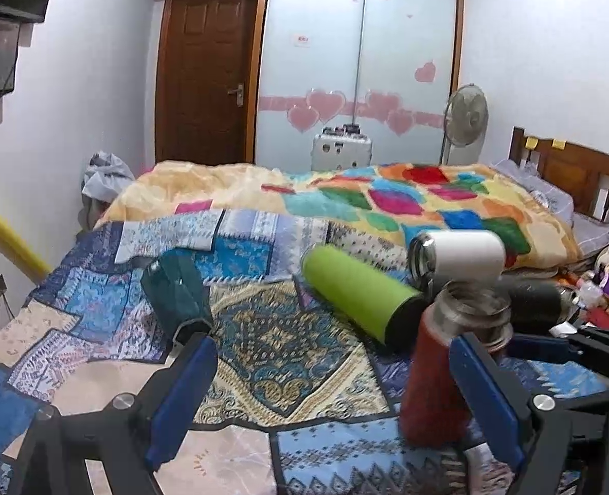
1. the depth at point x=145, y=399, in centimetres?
7.3
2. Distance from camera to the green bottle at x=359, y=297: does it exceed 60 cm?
Nope
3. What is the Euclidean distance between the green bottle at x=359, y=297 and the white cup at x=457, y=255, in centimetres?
16.4
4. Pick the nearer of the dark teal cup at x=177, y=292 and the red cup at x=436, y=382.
red cup
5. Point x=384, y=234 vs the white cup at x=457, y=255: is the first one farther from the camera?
Yep
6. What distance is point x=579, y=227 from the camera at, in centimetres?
95.5
